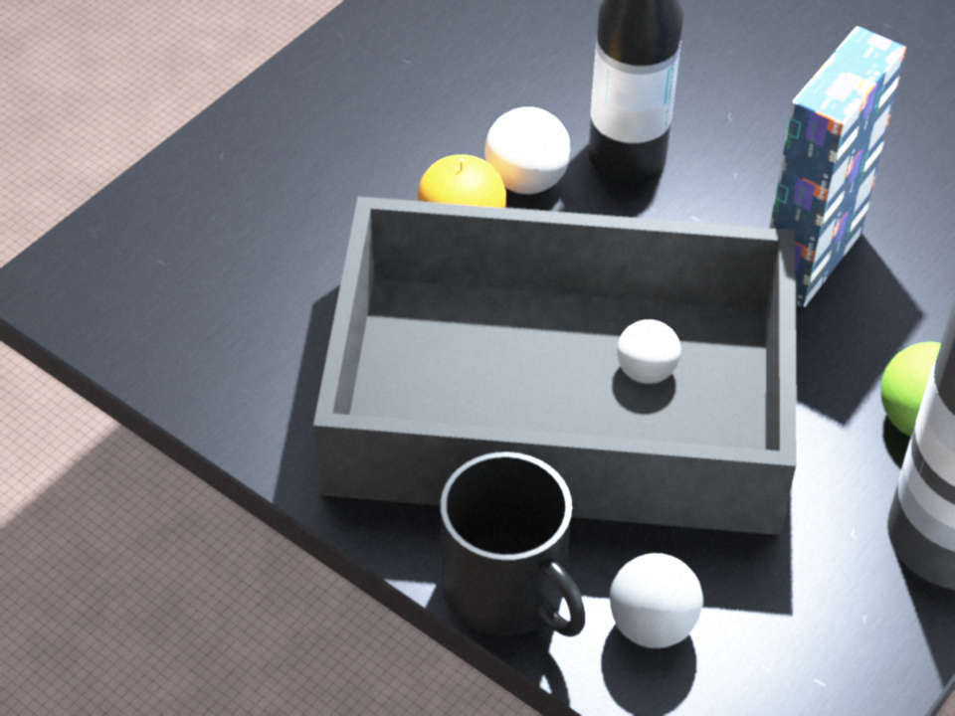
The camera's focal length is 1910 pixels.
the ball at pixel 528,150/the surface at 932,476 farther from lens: the ball at pixel 528,150
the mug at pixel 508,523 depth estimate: 122 centimetres
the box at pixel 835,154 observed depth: 124 centimetres
